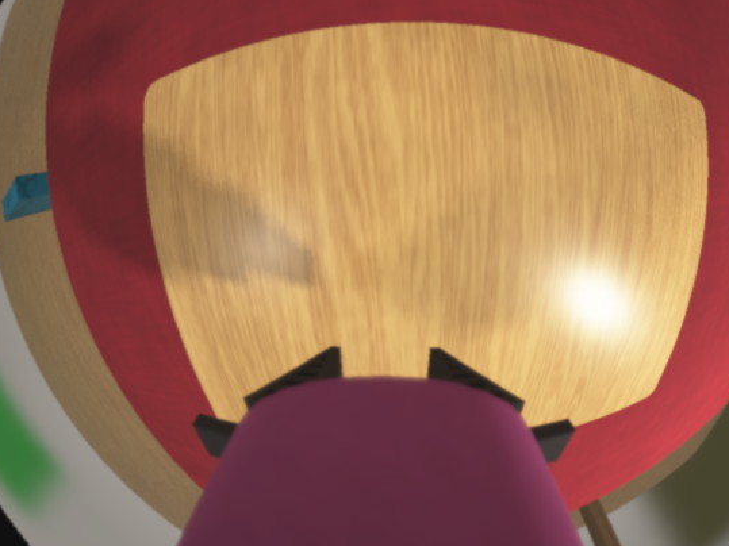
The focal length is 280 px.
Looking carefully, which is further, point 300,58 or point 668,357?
point 668,357

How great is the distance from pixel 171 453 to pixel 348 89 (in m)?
0.415

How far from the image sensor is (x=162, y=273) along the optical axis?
158mm

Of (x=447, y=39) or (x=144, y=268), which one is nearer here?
(x=447, y=39)

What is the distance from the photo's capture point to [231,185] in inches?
5.35

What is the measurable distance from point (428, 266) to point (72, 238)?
0.996 ft

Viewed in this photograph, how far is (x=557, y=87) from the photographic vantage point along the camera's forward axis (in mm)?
103

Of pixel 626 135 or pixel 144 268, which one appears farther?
pixel 144 268

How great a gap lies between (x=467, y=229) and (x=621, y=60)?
0.163 metres

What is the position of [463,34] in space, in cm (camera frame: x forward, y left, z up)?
(10.0, -4.8, 11.9)

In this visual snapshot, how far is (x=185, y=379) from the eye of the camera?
0.625ft

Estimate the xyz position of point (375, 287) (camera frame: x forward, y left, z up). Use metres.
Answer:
(0.148, -0.006, -0.007)

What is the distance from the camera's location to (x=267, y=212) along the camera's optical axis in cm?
13.9

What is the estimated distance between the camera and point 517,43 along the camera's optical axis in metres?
0.097

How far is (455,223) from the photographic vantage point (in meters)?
0.134

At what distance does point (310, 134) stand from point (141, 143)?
0.121 metres

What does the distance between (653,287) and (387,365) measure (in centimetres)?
21.0

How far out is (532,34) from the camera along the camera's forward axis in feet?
0.309

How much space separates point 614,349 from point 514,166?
0.546 feet

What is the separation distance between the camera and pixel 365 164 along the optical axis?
12.8cm

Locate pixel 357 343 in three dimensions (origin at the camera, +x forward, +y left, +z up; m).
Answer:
(0.161, 0.004, -0.041)
